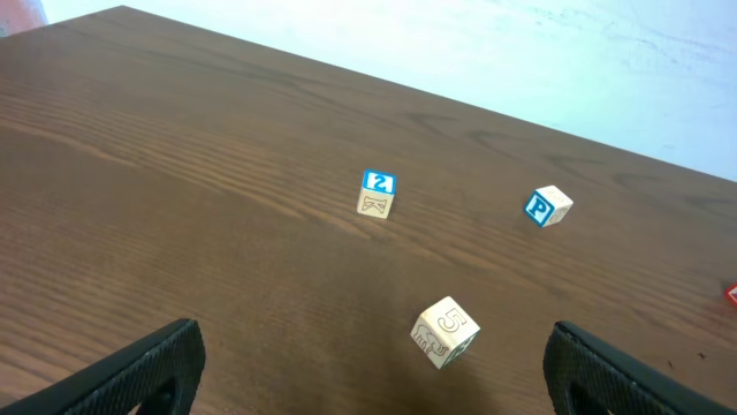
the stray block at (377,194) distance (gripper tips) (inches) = 9.4
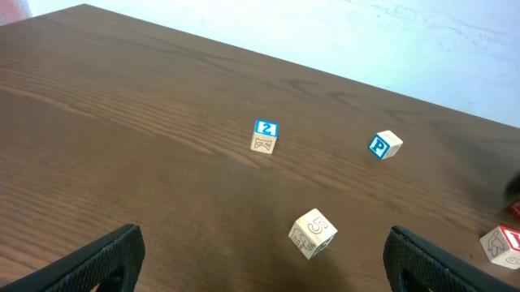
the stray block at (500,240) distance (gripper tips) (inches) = 12.8
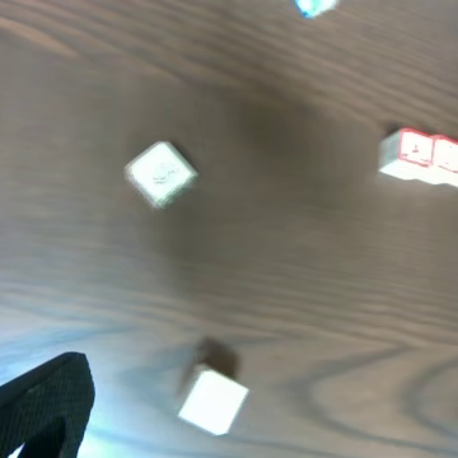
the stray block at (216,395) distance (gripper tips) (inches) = 7.1
